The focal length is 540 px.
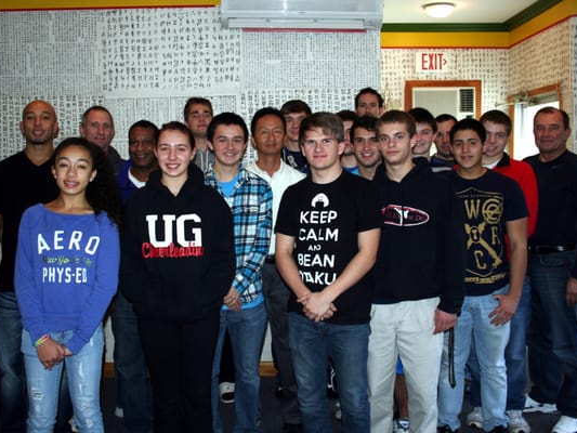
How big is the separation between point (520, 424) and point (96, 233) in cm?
207

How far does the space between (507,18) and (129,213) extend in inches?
207

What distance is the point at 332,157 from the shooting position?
80.4 inches

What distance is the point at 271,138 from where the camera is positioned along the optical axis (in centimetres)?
253

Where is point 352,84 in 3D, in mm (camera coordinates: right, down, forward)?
(405, -834, 3453)

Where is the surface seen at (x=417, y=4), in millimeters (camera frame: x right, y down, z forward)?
(1270, -2086, 5360)

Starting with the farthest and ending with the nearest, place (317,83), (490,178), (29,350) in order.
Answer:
(317,83) > (490,178) > (29,350)

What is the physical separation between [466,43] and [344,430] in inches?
204

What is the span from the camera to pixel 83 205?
209 cm

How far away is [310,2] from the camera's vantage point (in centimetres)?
329

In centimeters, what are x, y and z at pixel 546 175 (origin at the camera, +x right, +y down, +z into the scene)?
(127, -20, 267)

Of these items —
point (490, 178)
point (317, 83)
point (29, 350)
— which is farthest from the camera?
point (317, 83)

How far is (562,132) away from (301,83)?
1.56 meters

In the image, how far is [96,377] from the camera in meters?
2.01

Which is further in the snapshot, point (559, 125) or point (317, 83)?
point (317, 83)

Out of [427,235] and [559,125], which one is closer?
[427,235]

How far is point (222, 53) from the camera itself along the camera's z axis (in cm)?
345

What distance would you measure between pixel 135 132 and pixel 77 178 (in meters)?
0.69

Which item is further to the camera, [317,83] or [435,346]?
[317,83]

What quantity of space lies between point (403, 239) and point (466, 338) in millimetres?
642

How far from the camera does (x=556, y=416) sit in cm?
279

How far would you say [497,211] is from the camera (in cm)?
236

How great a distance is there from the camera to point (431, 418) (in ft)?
6.91
